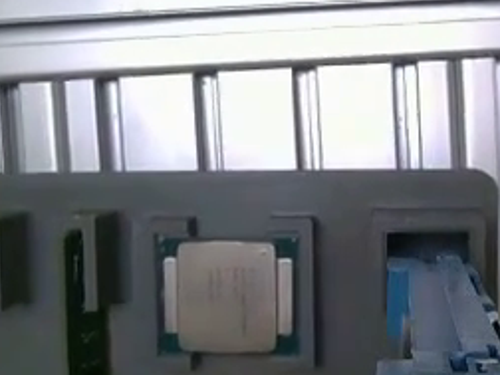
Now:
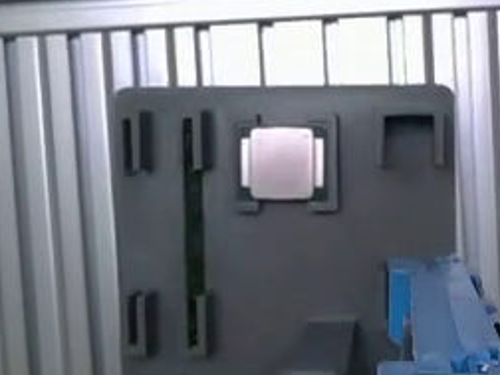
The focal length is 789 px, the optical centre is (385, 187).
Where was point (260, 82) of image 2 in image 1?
[198, 162]
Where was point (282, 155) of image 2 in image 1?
[228, 287]
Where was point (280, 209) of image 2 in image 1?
[228, 364]
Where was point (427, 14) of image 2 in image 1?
[454, 60]
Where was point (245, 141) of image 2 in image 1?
[169, 263]
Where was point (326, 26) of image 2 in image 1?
[298, 75]
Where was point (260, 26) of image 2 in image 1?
[199, 77]
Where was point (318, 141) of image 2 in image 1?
[284, 264]
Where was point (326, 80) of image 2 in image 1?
[299, 156]
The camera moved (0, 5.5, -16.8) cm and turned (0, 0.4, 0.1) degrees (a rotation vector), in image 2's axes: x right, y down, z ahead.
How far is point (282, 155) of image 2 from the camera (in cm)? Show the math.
Same point in image 1: (228, 287)
Lens distortion: small
With the camera's turn undone = (228, 287) rotated by (0, -0.4, -0.1) degrees = (222, 287)
Disparity in y = 287 - 155 = 132 px
Pixels from centre = 287 - 187 = 100 px
Depth = (focal length · move down - pixels from centre · move ahead) / disparity = (789 · 5.5 - 100 · (-16.8)) / 132 = (4339.5 - (-1680)) / 132 = 6019.5 / 132 = 45.6 cm
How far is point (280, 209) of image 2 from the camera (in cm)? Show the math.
Same point in image 1: (228, 364)
Lens distortion: small
With the camera's turn undone = (228, 364) rotated by (0, -0.4, -0.1) degrees = (223, 365)
Disparity in y = 365 - 209 = 156 px
Pixels from centre = 365 - 187 = 178 px
Depth = (focal length · move down - pixels from centre · move ahead) / disparity = (789 · 5.5 - 178 · (-16.8)) / 156 = (4339.5 - (-2990.4)) / 156 = 7329.9 / 156 = 47.0 cm
